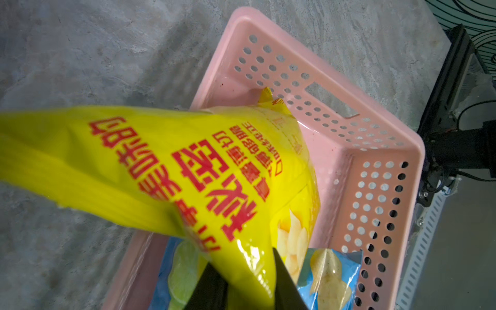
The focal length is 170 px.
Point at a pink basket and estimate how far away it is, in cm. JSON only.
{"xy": [365, 150], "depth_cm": 25.3}
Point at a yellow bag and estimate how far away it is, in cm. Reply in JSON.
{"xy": [130, 165], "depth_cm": 5.5}
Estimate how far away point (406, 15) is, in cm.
34.5
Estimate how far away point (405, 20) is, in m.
0.34
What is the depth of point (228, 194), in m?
0.06
